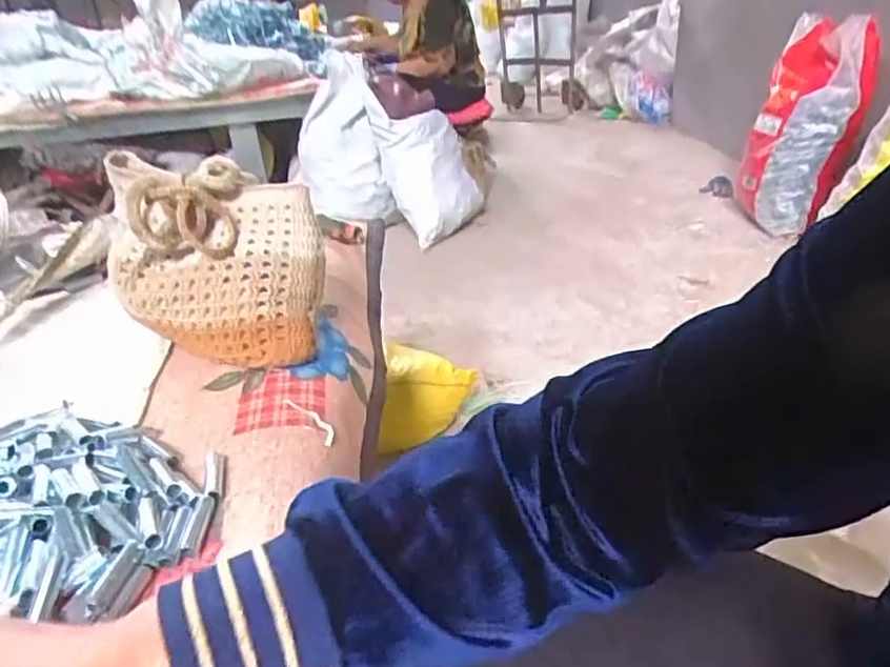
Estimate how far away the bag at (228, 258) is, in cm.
57.8
